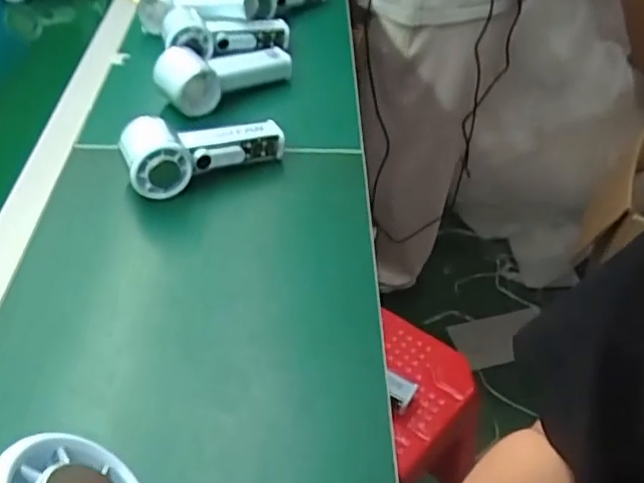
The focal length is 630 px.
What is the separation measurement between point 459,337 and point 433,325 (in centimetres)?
6.4

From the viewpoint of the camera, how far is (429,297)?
153.1 cm

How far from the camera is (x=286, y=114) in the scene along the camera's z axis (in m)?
0.939

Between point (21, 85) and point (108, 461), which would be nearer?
point (108, 461)

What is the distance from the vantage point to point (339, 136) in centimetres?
107.9

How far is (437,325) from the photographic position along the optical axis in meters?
1.506

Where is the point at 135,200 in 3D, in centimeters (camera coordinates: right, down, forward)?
(-17.7, -3.9, 58.7)

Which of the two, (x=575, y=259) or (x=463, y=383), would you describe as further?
(x=575, y=259)

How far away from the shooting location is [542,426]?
42.2 cm

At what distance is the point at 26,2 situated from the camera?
39.71 inches

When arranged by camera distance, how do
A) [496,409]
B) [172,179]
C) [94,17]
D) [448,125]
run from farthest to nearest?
[496,409]
[448,125]
[94,17]
[172,179]

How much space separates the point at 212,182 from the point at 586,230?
126.6cm

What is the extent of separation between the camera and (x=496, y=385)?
4.506 feet

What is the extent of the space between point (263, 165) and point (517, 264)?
1134mm

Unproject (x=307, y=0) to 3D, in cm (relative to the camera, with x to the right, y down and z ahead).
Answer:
(-2.4, -36.4, 98.1)

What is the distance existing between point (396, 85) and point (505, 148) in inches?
17.07

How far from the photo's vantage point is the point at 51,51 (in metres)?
1.055

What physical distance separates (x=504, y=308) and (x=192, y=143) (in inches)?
44.31

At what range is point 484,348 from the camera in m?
1.464

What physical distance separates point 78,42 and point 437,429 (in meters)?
0.841

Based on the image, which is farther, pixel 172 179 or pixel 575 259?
pixel 575 259

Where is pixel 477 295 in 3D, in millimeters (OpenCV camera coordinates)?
(371, 133, 1575)

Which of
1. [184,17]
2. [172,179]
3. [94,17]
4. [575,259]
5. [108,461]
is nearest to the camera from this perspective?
[108,461]
